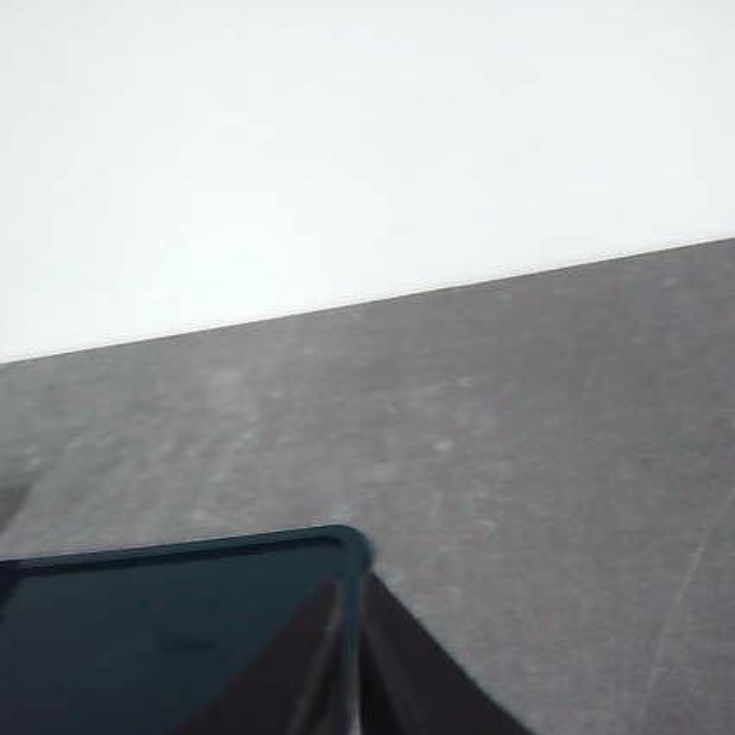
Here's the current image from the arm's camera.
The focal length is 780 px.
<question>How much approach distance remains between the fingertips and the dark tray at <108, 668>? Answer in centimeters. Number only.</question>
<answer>22.5</answer>
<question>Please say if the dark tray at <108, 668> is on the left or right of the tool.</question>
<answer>left</answer>
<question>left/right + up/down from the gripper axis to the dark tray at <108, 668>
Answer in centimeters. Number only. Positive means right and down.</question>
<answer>[-12.2, 19.5]</answer>
